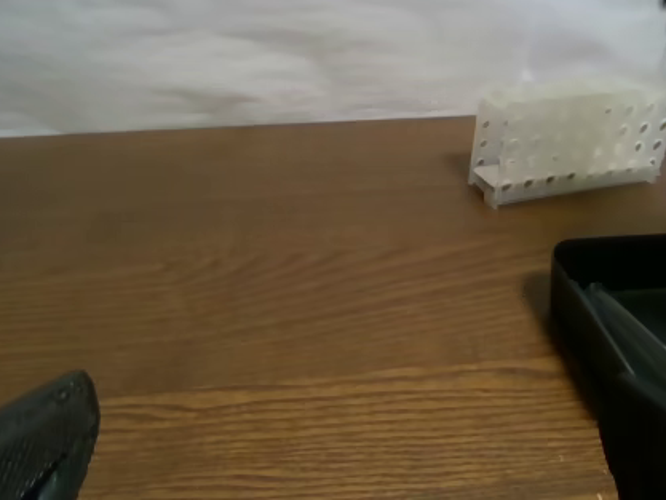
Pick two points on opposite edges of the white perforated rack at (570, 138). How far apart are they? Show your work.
Real size ≈ 9.9 cm
Edges: (563, 82), (581, 189)
Apparent size = √((581 − 563)² + (189 − 82)²) = 109 px
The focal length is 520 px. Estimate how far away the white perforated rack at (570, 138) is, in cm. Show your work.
Depth = focal length × real size ÷ apparent size = 520 × 9.9 ÷ 109 = 47.2 cm
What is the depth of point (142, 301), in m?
0.36
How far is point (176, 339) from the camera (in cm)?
33.1
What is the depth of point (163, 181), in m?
0.51
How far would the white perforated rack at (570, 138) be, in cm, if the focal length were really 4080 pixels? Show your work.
Depth = focal length × real size ÷ apparent size = 4080 × 9.9 ÷ 109 = 370.6 cm
